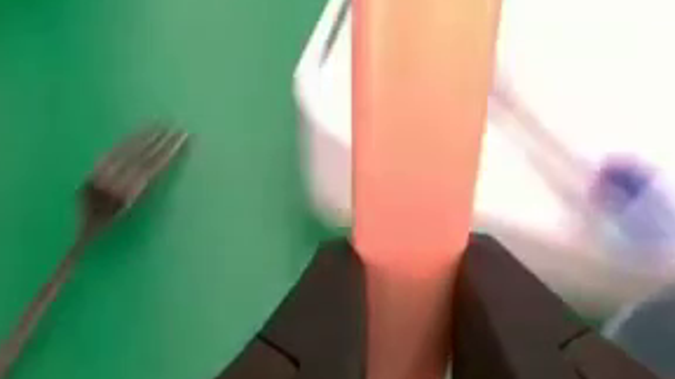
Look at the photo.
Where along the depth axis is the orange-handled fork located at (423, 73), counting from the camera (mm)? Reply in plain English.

The camera is 84 mm from the orange-handled fork located at (423, 73).

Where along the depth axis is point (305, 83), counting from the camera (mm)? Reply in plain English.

The camera is 284 mm from point (305, 83).

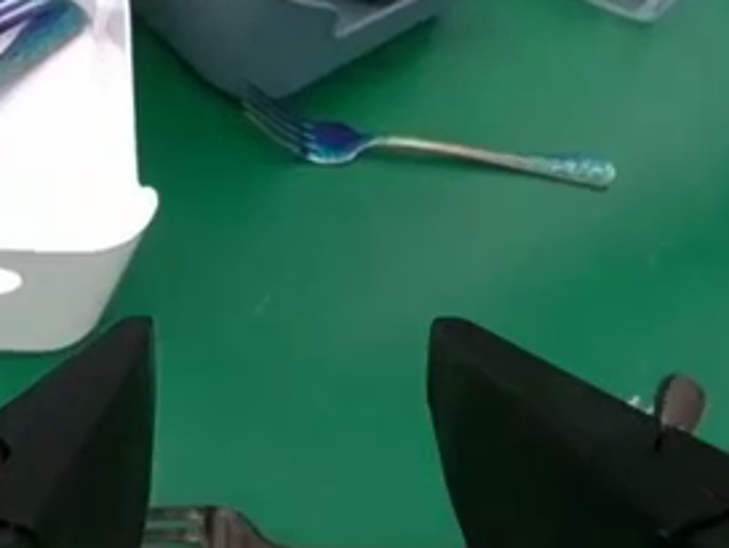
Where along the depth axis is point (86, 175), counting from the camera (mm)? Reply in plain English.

The camera is 334 mm from point (86, 175).

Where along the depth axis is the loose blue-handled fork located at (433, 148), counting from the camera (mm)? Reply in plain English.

The camera is 427 mm from the loose blue-handled fork located at (433, 148).

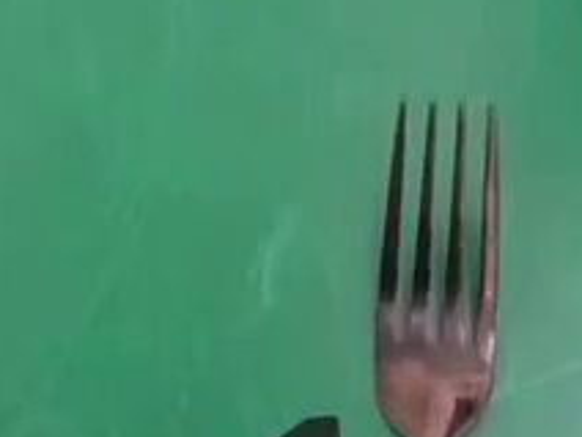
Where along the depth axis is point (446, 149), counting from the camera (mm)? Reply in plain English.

The camera is 203 mm from point (446, 149).

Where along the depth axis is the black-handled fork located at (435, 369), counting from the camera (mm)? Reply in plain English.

The camera is 179 mm from the black-handled fork located at (435, 369).

